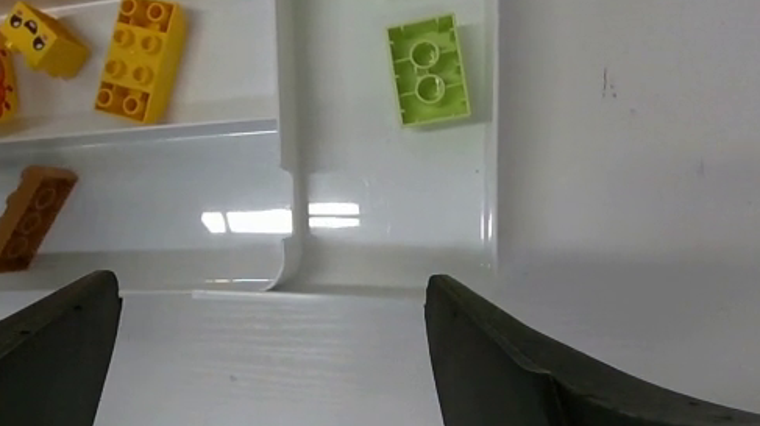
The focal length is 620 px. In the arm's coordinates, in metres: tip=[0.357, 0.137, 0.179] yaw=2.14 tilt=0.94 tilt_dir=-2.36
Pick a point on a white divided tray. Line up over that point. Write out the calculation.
White divided tray: at (389, 258)
Spot straight below the gripper: (370, 262)
Error right in the picture ≈ 0.009 m
Error up in the picture ≈ 0.003 m
Picture right, in the arm's axes = (cos(yaw), sin(yaw)) = (cos(2.14), sin(2.14)) = (-0.539, 0.842)
Picture up, in the arm's axes = (-sin(yaw), cos(yaw)) = (-0.842, -0.539)
Move = error right × picture right + error up × picture up = 0.009 × (-0.539, 0.842) + 0.003 × (-0.842, -0.539) = (-0.007, 0.006) m
New position = tip + move = (0.357, 0.137) + (-0.007, 0.006) = (0.350, 0.143) m
Length of the move = √((-0.007)² + 0.006²) = 0.009 m
Lined up before the move (within 0.02 m)? 0.009 < 0.02, so yes
